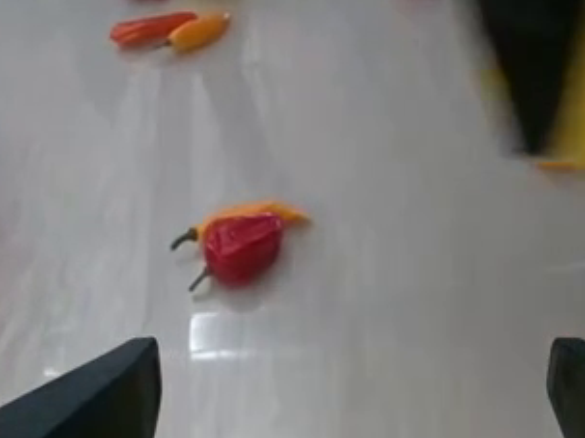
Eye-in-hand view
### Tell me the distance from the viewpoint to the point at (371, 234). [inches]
11.7 in

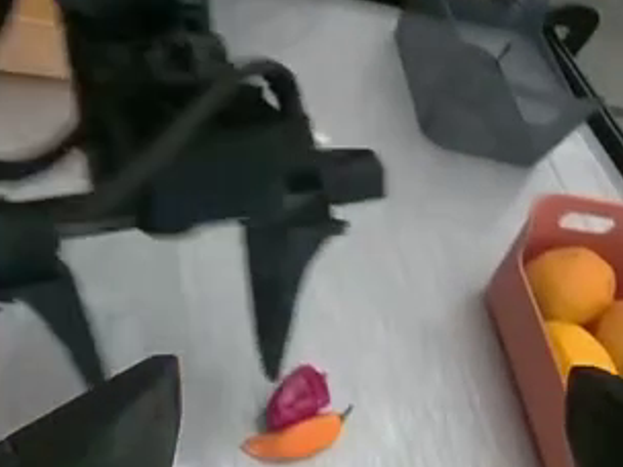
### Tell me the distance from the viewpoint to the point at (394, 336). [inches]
16.5 in

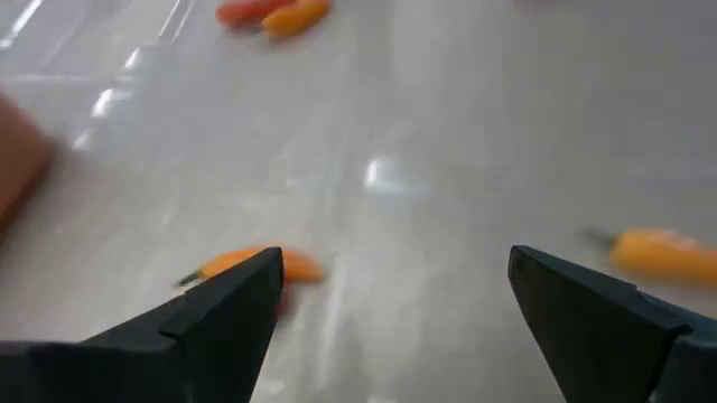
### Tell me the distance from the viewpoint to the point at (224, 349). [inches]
2.9 in

